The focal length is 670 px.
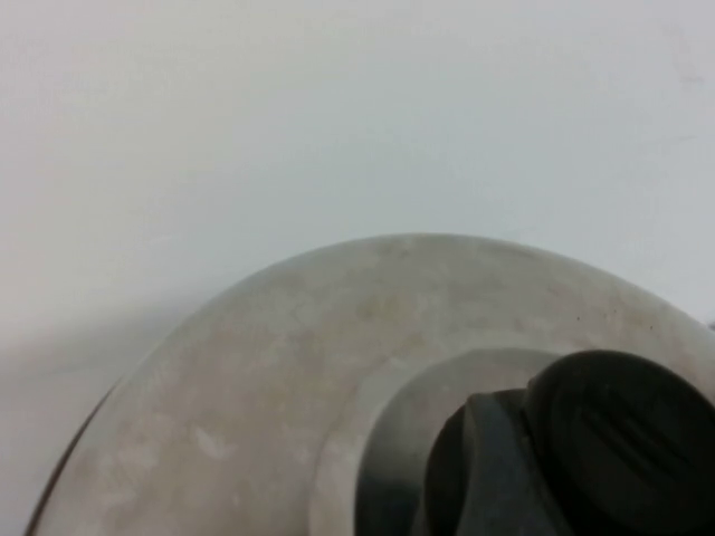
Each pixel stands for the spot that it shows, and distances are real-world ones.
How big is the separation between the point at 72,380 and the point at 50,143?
0.475ft

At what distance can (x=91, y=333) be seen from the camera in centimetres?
36.0

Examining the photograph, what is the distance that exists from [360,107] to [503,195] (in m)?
0.128

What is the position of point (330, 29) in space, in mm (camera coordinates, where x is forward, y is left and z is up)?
(311, 11, 114)

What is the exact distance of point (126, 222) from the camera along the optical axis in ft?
1.076

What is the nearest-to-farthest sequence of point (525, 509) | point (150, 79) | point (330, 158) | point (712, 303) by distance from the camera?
point (525, 509), point (150, 79), point (330, 158), point (712, 303)

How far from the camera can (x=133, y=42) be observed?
27.9cm

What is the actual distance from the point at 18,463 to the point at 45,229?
165mm

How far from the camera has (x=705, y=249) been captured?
1.834ft

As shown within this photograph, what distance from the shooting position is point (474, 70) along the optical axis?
0.360 metres

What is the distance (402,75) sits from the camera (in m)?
0.343

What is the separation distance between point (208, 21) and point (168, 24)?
1.7 centimetres

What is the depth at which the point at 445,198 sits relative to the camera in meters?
0.408

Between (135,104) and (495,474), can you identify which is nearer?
(495,474)

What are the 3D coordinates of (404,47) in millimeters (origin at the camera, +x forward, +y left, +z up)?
(334, -26, 113)

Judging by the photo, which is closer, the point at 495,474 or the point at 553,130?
the point at 495,474

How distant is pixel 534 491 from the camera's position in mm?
81

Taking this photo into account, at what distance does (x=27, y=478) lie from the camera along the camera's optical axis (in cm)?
40.6

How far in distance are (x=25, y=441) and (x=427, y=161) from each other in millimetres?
280

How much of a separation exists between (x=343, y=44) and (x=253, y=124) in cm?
5.7

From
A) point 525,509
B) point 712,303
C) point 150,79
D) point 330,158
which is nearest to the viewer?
point 525,509

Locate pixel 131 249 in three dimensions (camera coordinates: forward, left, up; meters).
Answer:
(0.339, 0.111, 0.014)
